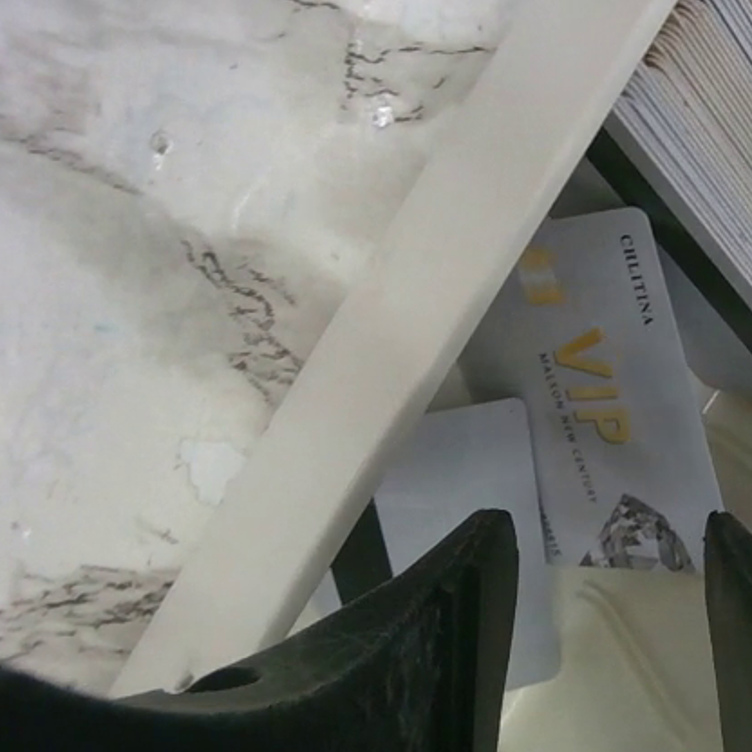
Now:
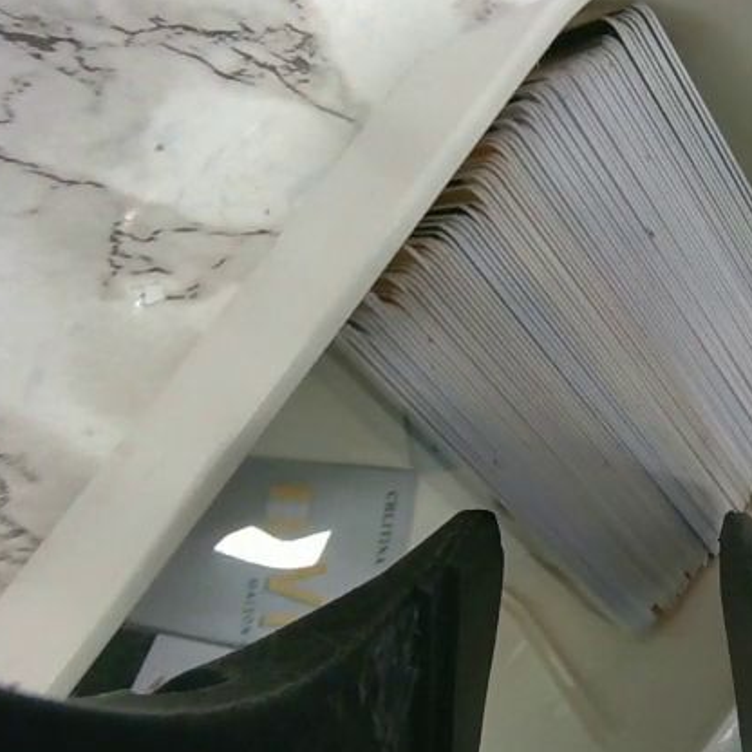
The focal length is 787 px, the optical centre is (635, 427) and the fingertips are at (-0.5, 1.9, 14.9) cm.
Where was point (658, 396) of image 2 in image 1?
out of view
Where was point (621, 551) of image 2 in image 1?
out of view
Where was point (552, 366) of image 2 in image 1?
out of view
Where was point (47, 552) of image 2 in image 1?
[304, 383]
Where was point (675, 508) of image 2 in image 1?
out of view
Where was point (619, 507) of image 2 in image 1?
out of view
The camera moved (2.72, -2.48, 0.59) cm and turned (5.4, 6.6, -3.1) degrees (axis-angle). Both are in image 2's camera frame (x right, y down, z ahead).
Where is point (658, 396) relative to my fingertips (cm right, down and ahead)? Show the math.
Match in image 1: out of view, so can't triangulate
Depth by eye ≈ 14.3 cm
Right of the camera = (x - centre x) × depth / focal length = (658 - 635) × 14.3 / 787 = 0.4 cm
Down from the camera = (y - centre y) × depth / focal length = (396 - 427) × 14.3 / 787 = -0.6 cm
Offset = (right, down, depth) - fingertips = (0.4, -0.6, 14.3) - (-0.5, 1.9, 14.9) = (0.9, -2.5, -0.6) cm
If I closed now, would that point be between the fingertips? no
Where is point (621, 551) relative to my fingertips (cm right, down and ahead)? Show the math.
Match in image 1: out of view, so can't triangulate
Depth by eye ≈ 15.1 cm
Right of the camera = (x - centre x) × depth / focal length = (621 - 635) × 15.1 / 787 = -0.3 cm
Down from the camera = (y - centre y) × depth / focal length = (551 - 427) × 15.1 / 787 = 2.4 cm
Offset = (right, down, depth) - fingertips = (-0.3, 2.4, 15.1) - (-0.5, 1.9, 14.9) = (0.2, 0.5, 0.2) cm
If I closed now, would that point be between the fingertips? yes
